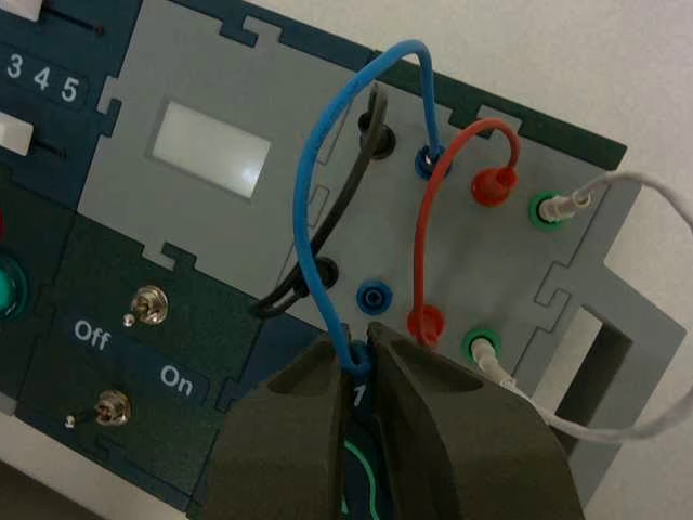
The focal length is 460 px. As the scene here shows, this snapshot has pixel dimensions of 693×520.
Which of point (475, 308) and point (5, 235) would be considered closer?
point (475, 308)

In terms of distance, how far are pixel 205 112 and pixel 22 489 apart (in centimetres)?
50.5

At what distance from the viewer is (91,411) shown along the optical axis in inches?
7.81

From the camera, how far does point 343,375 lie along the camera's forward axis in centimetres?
9.9

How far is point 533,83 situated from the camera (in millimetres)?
249

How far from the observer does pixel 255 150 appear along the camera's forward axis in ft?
0.62

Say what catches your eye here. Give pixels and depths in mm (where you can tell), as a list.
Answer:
- empty blue socket [374, 296]: 184 mm
- blue wire [301, 183]

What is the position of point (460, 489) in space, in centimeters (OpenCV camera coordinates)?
(1.7, 3.4, 6.8)

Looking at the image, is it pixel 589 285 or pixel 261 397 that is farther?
pixel 589 285

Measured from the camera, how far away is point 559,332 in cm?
17.5

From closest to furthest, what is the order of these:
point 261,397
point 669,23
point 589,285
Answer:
point 261,397 → point 589,285 → point 669,23

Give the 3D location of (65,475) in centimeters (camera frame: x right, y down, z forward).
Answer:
(-20.3, 15.5, 32.2)

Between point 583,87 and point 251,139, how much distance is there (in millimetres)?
178

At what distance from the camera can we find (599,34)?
0.24 meters

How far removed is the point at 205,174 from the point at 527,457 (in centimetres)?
16.4

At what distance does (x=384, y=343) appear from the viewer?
11.7cm

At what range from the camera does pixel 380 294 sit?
183 millimetres

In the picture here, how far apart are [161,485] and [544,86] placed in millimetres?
278
